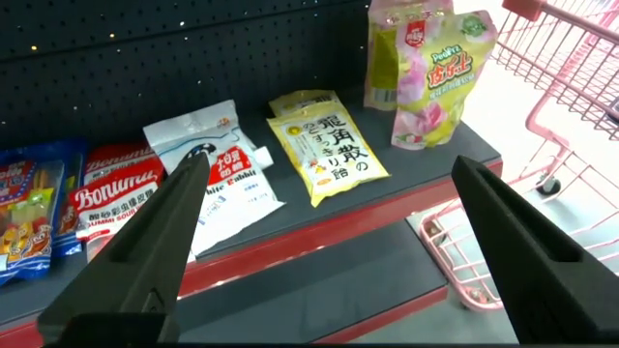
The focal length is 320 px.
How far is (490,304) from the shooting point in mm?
743

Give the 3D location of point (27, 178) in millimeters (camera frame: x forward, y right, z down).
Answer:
(444, -396, -4)

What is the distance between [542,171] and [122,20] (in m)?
1.17

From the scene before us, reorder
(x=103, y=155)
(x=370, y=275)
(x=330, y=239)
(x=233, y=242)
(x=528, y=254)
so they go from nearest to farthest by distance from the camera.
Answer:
1. (x=528, y=254)
2. (x=233, y=242)
3. (x=330, y=239)
4. (x=103, y=155)
5. (x=370, y=275)

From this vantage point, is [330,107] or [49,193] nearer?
[49,193]

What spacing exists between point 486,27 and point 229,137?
415 millimetres

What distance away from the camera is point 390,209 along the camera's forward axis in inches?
18.92

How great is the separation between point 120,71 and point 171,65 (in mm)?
73

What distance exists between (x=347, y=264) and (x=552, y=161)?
72.6cm

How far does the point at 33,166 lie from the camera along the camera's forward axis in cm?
45.8

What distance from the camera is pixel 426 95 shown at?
0.47 metres

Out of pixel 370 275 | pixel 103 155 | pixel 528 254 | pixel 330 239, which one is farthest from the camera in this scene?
pixel 370 275

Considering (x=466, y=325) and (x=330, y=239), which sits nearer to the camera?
(x=330, y=239)

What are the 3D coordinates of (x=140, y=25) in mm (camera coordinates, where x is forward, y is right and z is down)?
(441, -236, -218)

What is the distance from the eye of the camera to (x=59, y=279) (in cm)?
37.7

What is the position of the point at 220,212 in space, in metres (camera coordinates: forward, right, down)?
(0.420, -0.118, 0.042)

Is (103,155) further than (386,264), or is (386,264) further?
(386,264)

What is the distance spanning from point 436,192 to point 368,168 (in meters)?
0.12

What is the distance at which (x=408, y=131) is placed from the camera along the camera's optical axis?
0.51 metres

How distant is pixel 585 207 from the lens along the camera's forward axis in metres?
1.12

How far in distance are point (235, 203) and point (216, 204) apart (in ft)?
0.08

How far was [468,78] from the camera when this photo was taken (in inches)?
18.92

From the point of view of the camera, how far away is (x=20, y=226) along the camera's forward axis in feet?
1.29
